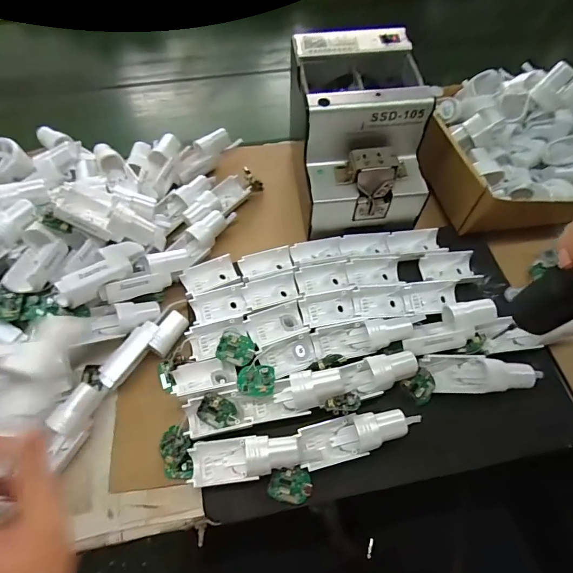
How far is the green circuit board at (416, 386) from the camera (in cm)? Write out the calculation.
Edges: (408, 378), (428, 402)
Real span: about 2.9 cm
Span in pixels = sqrt((428 - 408)^2 + (402 - 378)^2) = 31 px
Focal length: about 390 px
Depth = focal length * real span / span in pixels = 390 * 2.9 / 31 = 36.5 cm
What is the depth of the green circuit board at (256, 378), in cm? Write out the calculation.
Edges: (236, 381), (275, 381)
Real span: about 3.5 cm
Span in pixels = 275 - 236 = 39 px
Depth = focal length * real span / span in pixels = 390 * 3.5 / 39 = 35.0 cm
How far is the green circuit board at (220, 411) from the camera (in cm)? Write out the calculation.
Edges: (196, 412), (238, 412)
Real span: about 3.7 cm
Span in pixels = 238 - 196 = 42 px
Depth = focal length * real span / span in pixels = 390 * 3.7 / 42 = 34.4 cm
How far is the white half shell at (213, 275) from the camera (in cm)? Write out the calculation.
Edges: (182, 285), (234, 266)
Real span: about 5.9 cm
Span in pixels = sqrt((234 - 182)^2 + (285 - 266)^2) = 55 px
Depth = focal length * real span / span in pixels = 390 * 5.9 / 55 = 41.8 cm
